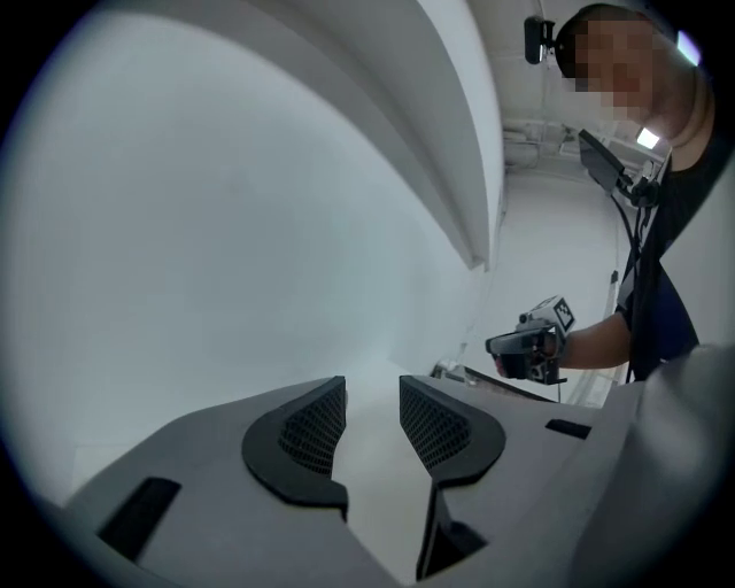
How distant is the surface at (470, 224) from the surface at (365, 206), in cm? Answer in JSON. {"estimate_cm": 92.7}
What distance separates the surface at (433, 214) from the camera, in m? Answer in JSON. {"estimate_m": 0.665}
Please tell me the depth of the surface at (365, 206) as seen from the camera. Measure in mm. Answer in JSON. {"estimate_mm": 373}
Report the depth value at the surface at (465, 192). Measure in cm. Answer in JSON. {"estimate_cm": 65.9}
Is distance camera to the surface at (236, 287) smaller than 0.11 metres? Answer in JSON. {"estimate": false}
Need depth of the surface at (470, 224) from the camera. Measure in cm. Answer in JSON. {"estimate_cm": 98.9}
